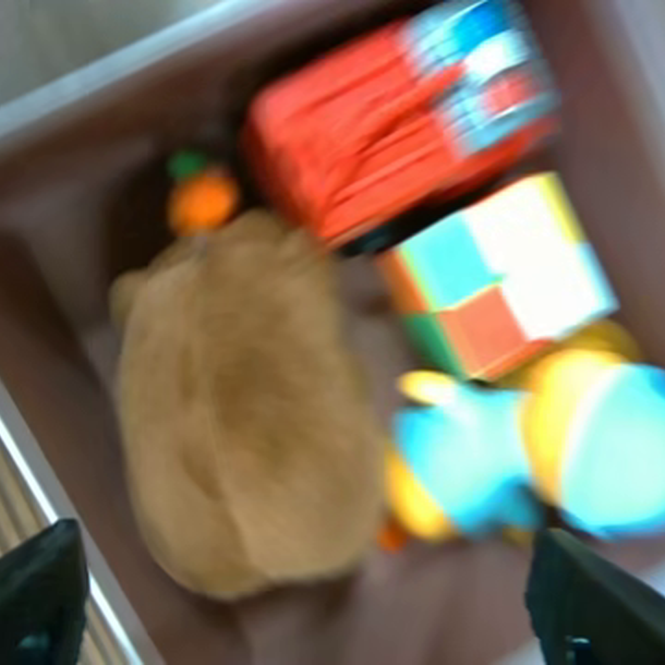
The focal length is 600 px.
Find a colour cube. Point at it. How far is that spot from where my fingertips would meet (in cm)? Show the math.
Where the fingertips would meet: at (318, 550), depth: about 9.5 cm
Colour cube: at (495, 276), depth: about 19.7 cm
Forward = object depth - fingertip depth = 19.7 - 9.5 = 10.2 cm
Right of the fingertips: about 5.8 cm
Down from the fingertips: about -5.3 cm
Straight-line distance = sqrt(forward^2 + right^2 + down^2) = sqrt(10.2^2 + 5.8^2 + (-5.3)^2) = 12.9 cm
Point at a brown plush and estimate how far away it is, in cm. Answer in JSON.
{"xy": [253, 436], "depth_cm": 15.8}
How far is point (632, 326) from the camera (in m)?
0.214
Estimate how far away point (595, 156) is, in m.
0.193
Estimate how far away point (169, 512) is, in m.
0.162
